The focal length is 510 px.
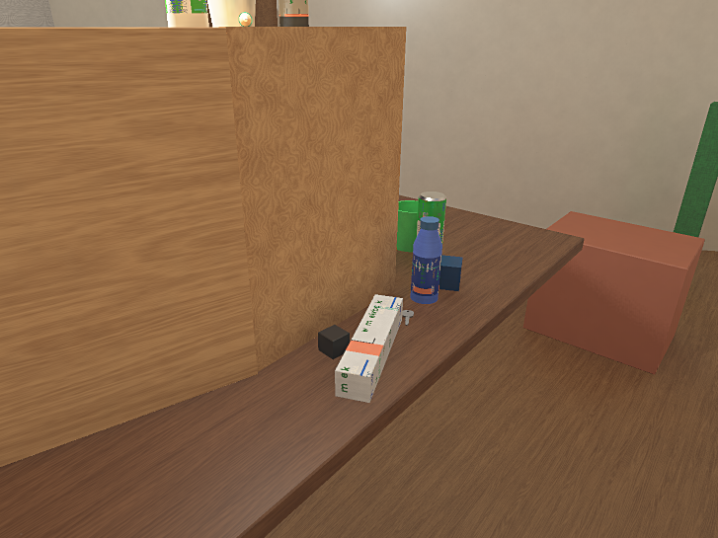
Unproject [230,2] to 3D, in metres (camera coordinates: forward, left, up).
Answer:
(0.746, 0.189, 0.392)

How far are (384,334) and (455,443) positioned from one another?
1258mm

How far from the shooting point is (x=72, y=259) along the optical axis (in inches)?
19.55

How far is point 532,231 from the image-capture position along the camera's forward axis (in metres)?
1.177

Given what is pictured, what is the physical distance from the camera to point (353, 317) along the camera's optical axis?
0.822m

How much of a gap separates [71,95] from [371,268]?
19.61 inches

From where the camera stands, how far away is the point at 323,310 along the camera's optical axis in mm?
764

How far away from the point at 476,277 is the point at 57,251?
0.695 m

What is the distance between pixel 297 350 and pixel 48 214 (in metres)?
0.373

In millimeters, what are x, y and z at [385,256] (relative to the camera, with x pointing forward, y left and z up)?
(854, -45, 21)

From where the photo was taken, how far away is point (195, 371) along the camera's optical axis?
0.623 m

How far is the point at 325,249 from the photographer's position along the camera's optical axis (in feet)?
2.385

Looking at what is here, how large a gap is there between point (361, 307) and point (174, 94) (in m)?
0.459

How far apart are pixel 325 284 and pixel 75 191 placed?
1.193ft

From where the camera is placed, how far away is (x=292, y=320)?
2.347 feet

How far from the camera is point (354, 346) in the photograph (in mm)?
674

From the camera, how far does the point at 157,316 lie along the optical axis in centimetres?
56.9

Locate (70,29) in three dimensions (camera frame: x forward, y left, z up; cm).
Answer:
(43.0, 24.6, 20.5)
